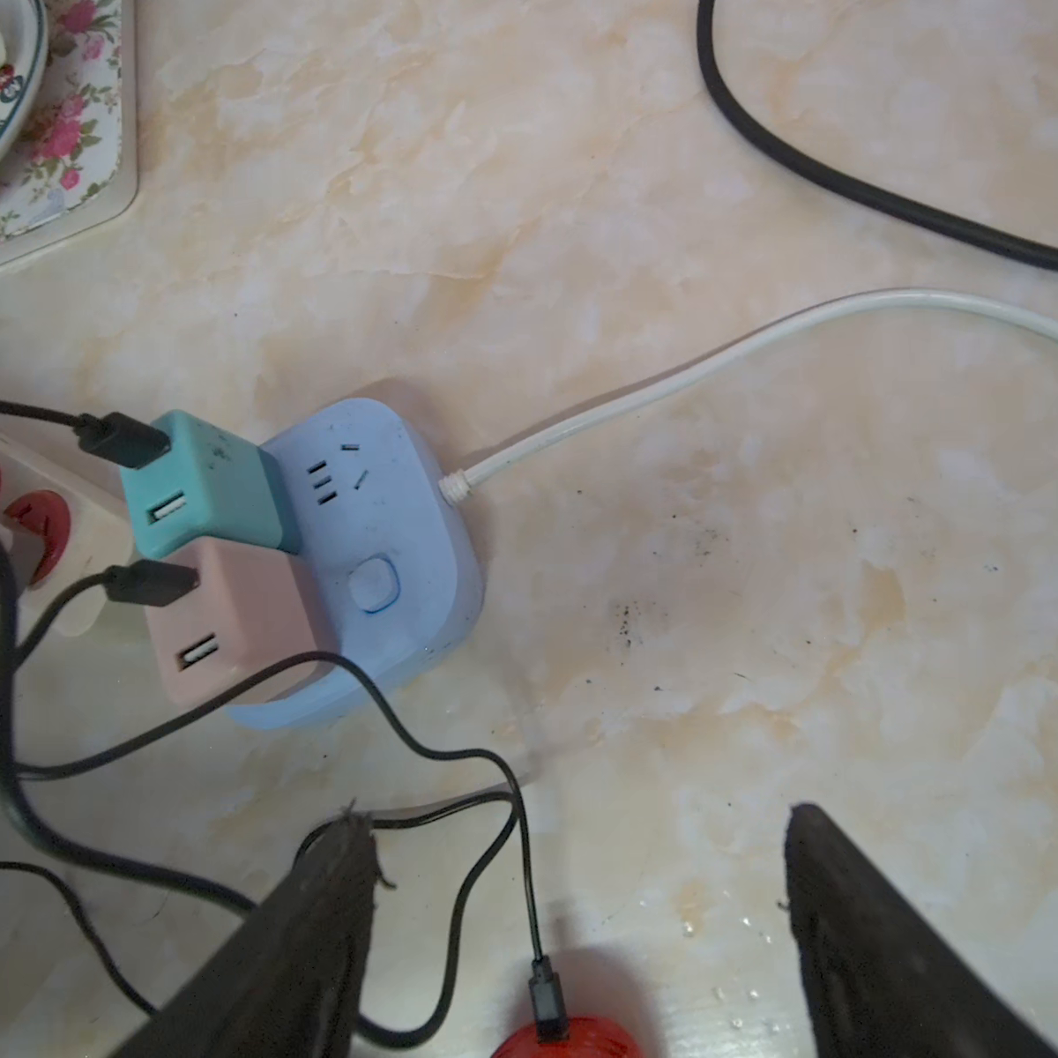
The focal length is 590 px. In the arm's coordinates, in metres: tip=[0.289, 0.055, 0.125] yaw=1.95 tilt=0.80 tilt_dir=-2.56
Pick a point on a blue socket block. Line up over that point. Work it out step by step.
Blue socket block: pixel (413, 550)
Going straight down, the gripper lands at: (653, 779)
Gap right in the picture ~ -0.077 m
Gap up in the picture ~ 0.071 m
Picture right, in the arm's axes = (cos(yaw), sin(yaw)) = (cos(1.95), sin(1.95)) = (-0.370, 0.929)
Picture up, in the arm's axes = (-sin(yaw), cos(yaw)) = (-0.929, -0.370)
Move = gap right * picture right + gap up * picture up = -0.077 * (-0.370, 0.929) + 0.071 * (-0.929, -0.370) = (-0.037, -0.098) m
Goal = tip + move = (0.289, 0.055) + (-0.037, -0.098) = (0.252, -0.043) m
Length of the move = sqrt((-0.037)**2 + (-0.098)**2) = 0.105 m
Lined up before the move (within 0.02 m)? 0.105 >= 0.02, so no
